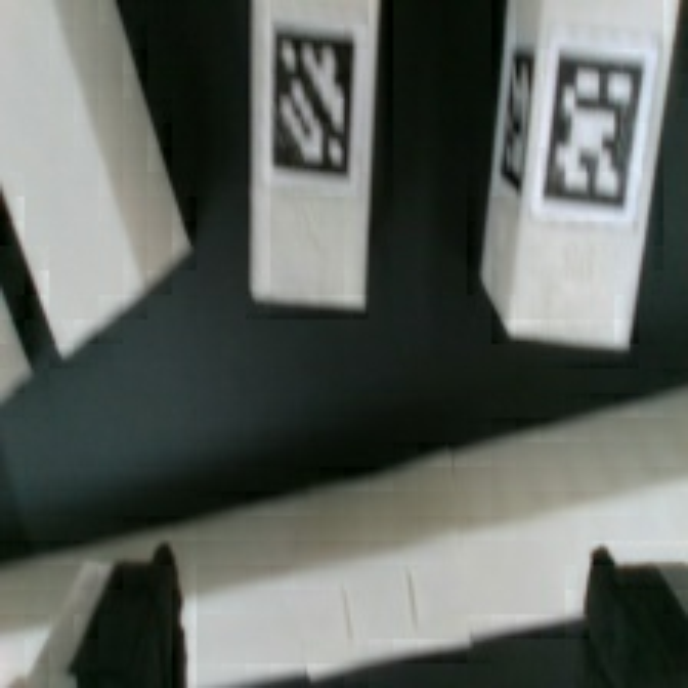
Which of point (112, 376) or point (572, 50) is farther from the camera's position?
point (112, 376)

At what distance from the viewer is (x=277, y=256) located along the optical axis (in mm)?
128

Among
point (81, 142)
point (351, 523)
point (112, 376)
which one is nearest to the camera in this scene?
point (81, 142)

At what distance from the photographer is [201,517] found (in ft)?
0.603

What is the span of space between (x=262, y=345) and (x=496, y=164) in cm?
8.3

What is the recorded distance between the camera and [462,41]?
14.3 cm

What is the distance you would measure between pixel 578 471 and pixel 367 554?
0.209 feet

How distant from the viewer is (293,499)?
17.6 cm

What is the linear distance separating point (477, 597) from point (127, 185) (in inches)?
4.77

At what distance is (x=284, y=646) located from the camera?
0.154 metres

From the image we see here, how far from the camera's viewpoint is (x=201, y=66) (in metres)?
0.154

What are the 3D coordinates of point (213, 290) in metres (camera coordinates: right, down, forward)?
(-0.047, -0.009, 0.167)

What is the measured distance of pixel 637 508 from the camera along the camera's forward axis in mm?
131

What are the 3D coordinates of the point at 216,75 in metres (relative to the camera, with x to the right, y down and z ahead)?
(-0.042, -0.047, 0.154)

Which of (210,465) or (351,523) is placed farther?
(210,465)

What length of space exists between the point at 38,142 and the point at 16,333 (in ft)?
0.213

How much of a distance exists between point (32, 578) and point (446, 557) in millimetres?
160

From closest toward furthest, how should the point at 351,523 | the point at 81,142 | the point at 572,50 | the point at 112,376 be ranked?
1. the point at 572,50
2. the point at 81,142
3. the point at 351,523
4. the point at 112,376

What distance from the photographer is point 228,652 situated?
157mm

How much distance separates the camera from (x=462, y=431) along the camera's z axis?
16.5cm

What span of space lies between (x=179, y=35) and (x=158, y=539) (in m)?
0.102

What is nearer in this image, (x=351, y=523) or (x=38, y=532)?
(x=351, y=523)

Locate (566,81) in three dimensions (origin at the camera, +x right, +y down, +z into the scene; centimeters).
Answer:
(5.0, -3.3, 11.1)
